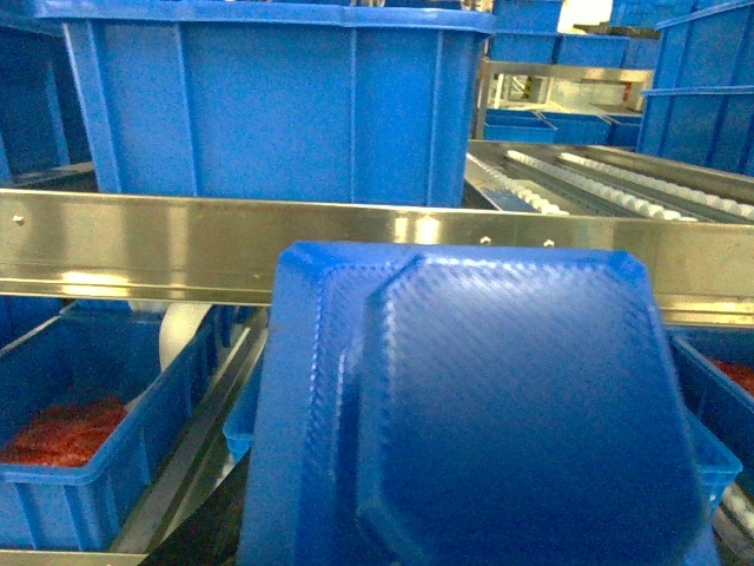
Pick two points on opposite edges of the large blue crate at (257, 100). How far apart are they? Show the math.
Real span: about 31.2 cm
Edge pixels: (80, 93), (471, 109)
Apparent span = sqrt((471 - 80)^2 + (109 - 93)^2) = 391 px
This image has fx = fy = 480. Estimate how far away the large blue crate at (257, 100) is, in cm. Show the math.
Distance = focal length * real span / apparent span = 480 * 31.2 / 391 = 38.3 cm
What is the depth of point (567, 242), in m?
0.417
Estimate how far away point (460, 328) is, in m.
0.061
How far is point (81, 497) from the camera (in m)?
0.639
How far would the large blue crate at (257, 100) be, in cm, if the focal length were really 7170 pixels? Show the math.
Distance = focal length * real span / apparent span = 7170 * 31.2 / 391 = 572.1 cm
